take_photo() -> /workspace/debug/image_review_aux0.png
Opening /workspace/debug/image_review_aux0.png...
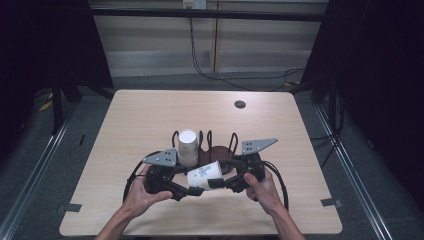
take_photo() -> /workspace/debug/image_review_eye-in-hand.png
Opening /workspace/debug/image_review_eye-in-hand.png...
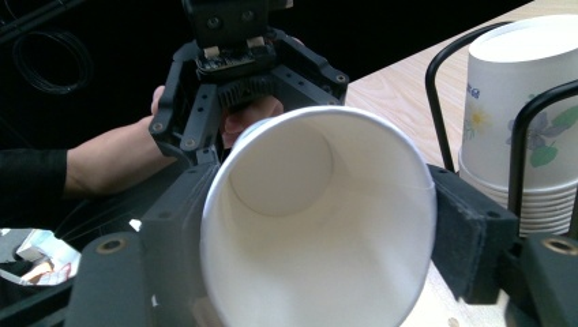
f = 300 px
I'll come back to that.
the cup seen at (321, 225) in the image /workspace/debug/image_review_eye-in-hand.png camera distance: 12.3 cm.
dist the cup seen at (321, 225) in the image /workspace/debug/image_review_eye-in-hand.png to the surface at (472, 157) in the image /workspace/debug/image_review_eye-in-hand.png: 12.8 cm.
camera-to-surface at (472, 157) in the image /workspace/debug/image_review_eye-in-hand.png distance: 19.0 cm.
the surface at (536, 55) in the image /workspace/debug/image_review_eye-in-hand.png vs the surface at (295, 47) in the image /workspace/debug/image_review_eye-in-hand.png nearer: The surface at (536, 55) in the image /workspace/debug/image_review_eye-in-hand.png.
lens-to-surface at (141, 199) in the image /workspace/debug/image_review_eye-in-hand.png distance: 41.3 cm.
